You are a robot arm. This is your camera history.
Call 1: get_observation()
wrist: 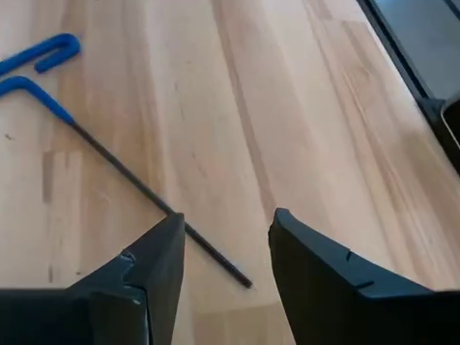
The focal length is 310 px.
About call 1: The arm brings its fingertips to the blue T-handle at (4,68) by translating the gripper 11.4cm left, 5.2cm up and 7.8cm forward.
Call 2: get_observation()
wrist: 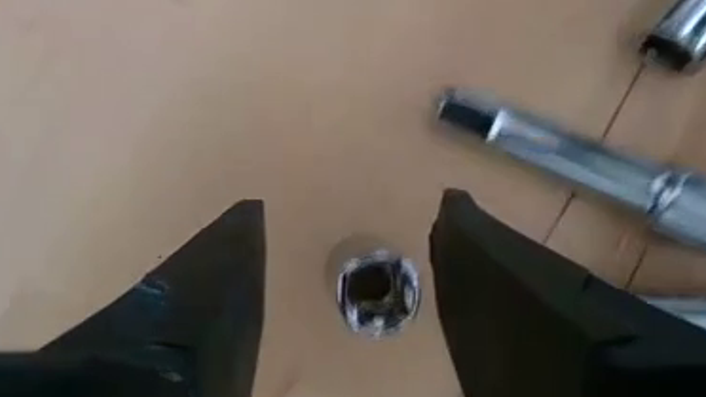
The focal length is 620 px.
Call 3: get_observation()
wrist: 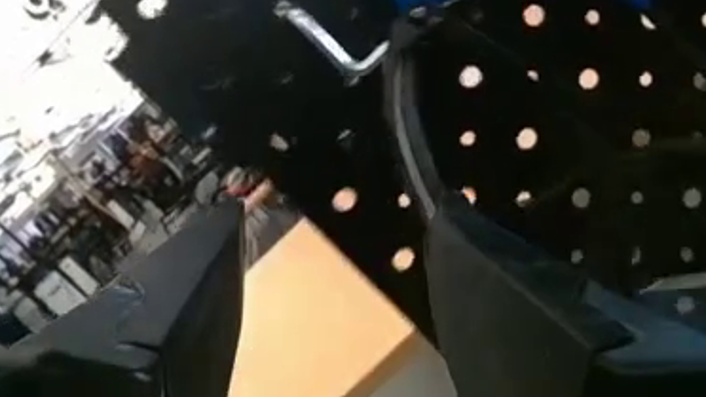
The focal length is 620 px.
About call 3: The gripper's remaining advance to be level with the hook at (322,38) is 7.4cm.
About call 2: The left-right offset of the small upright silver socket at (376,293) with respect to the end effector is 0.7cm right.
